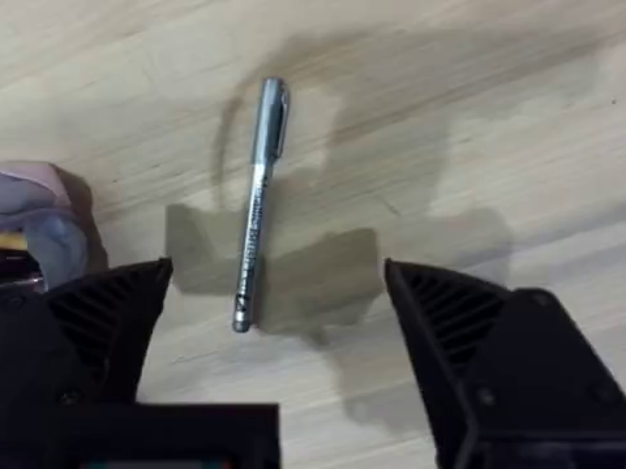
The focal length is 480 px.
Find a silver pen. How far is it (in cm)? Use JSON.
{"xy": [257, 196], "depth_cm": 25.8}
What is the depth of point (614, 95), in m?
0.24
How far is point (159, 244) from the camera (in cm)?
27.8
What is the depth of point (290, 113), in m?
0.26
